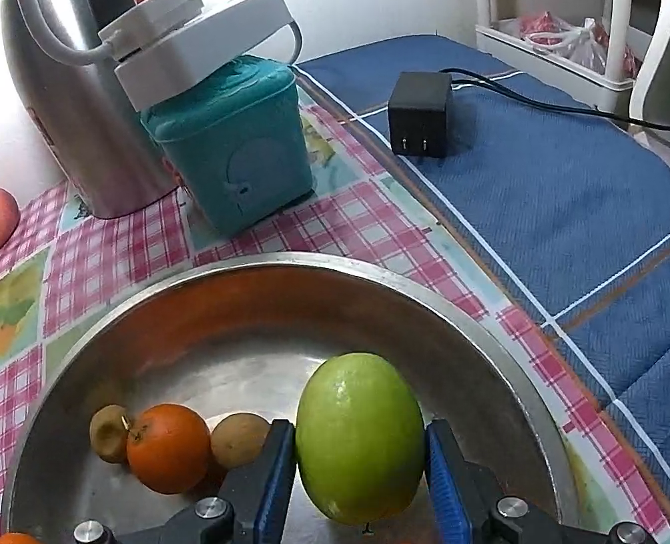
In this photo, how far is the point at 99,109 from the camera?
0.233 meters

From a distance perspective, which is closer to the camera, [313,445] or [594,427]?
[313,445]

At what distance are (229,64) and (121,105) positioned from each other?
97 millimetres

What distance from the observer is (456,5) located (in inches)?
16.87

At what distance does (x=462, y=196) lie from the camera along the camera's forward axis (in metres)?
0.226

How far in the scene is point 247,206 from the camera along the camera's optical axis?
8.96 inches

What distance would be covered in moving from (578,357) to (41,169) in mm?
506

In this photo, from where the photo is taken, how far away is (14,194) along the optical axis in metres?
0.357

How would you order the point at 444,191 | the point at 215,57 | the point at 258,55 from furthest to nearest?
the point at 258,55
the point at 444,191
the point at 215,57

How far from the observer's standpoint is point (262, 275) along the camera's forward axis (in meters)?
0.173

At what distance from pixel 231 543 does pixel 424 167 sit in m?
0.233

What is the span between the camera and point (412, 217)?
0.728ft

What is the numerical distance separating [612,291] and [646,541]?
0.145 metres

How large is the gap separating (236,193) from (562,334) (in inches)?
7.02

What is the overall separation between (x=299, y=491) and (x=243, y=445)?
30 millimetres

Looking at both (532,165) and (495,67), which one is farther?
(495,67)

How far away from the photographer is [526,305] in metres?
0.172

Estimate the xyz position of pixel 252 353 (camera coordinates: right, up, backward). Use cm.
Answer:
(-3.7, -3.6, -17.8)

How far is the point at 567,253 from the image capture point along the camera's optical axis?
18.8 centimetres

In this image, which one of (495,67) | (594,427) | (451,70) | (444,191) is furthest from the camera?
(495,67)

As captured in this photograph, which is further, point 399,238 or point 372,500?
point 399,238

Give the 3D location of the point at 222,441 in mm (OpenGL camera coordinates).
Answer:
(-41, -59, -132)

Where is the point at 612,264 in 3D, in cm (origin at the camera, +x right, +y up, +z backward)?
(14.4, 0.9, -17.8)
